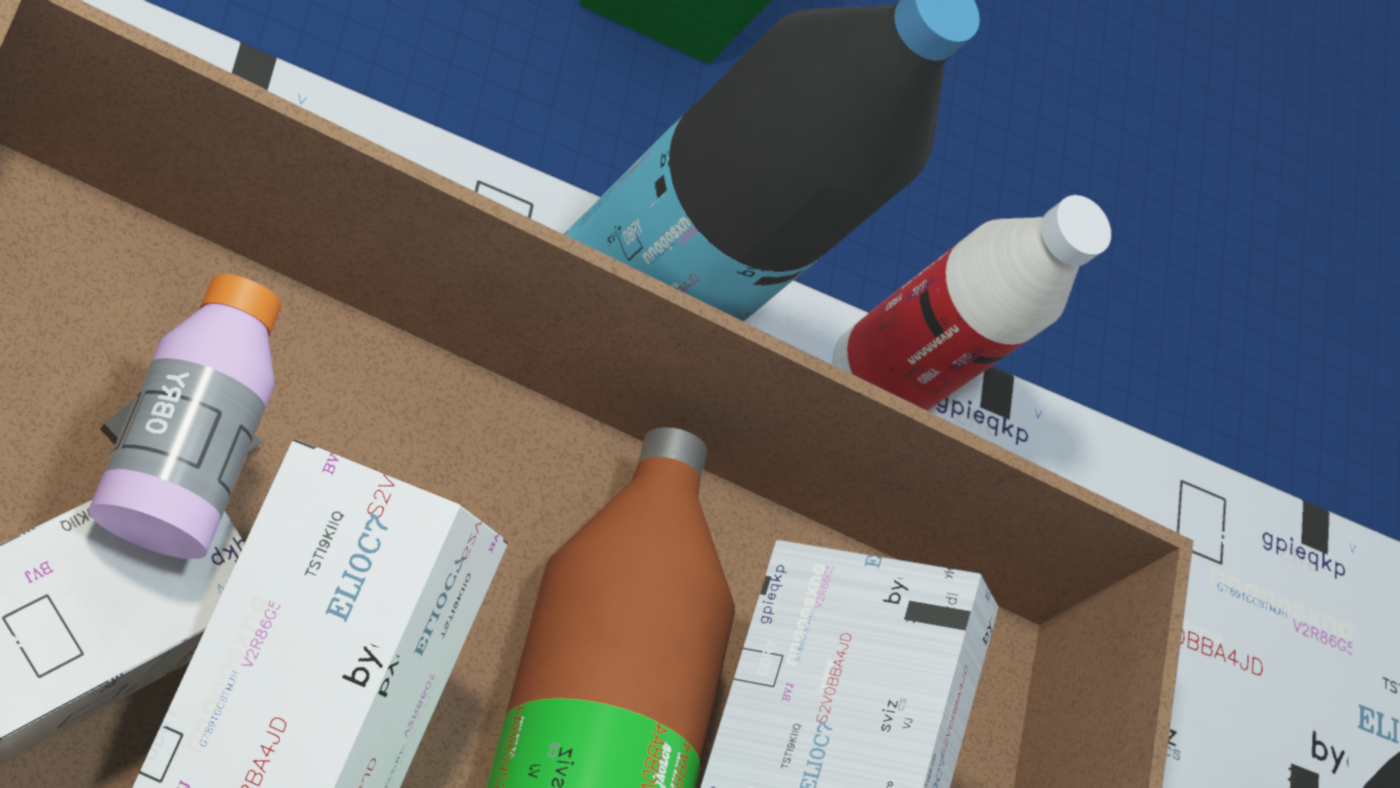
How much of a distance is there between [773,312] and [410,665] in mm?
387

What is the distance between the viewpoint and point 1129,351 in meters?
2.774

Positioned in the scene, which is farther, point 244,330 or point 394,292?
point 394,292

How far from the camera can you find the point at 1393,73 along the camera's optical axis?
314.9cm

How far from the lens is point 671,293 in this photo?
1200mm

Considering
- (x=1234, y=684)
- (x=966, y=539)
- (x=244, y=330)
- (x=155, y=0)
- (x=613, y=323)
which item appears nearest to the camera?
(x=244, y=330)

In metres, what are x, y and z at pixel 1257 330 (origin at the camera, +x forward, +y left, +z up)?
(2.875, -0.592, 0.067)

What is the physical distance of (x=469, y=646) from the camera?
121.7 centimetres

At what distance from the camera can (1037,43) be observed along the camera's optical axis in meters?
2.884

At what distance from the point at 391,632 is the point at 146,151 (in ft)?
0.905

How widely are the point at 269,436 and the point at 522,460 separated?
4.91 inches

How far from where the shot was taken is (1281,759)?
142.6 centimetres

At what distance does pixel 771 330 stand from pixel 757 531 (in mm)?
114

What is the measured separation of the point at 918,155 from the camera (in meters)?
1.130

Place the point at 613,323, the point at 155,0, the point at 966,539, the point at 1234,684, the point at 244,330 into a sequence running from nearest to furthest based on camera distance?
the point at 244,330
the point at 613,323
the point at 966,539
the point at 1234,684
the point at 155,0

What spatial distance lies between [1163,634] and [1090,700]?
2.25 inches

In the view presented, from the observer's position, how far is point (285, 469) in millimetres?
1062

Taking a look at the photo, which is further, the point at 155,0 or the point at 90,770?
the point at 155,0

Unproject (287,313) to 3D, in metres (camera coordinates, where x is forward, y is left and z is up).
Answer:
(1.239, 0.189, 0.037)

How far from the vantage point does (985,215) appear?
2.751m

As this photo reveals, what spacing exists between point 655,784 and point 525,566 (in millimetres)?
154

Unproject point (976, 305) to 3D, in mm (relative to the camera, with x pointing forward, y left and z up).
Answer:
(1283, -131, 42)

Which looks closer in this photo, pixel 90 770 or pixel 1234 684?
pixel 90 770
